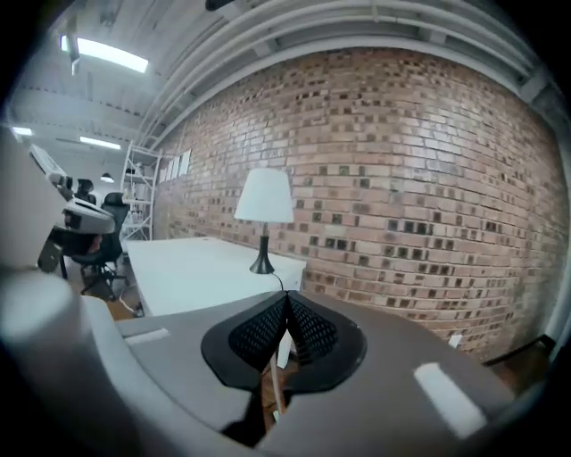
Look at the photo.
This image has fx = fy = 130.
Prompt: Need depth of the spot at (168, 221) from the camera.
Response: roughly 147.2 centimeters

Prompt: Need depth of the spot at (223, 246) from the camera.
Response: roughly 77.4 centimeters

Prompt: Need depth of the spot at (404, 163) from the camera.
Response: roughly 48.1 centimeters

